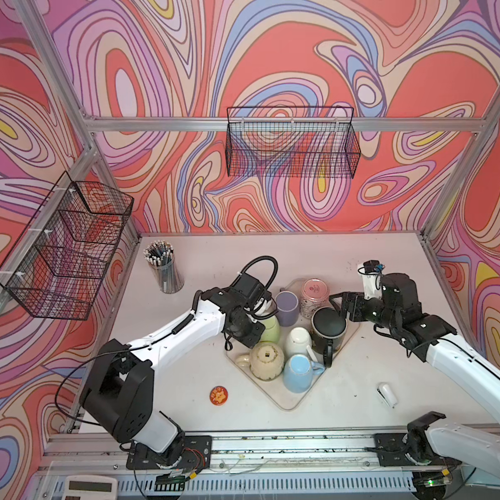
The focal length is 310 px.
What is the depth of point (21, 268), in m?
0.64
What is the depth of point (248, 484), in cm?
71.4
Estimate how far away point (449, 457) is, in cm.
59.8
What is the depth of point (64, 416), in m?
0.45
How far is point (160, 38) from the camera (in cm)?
77.0
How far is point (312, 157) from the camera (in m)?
1.03
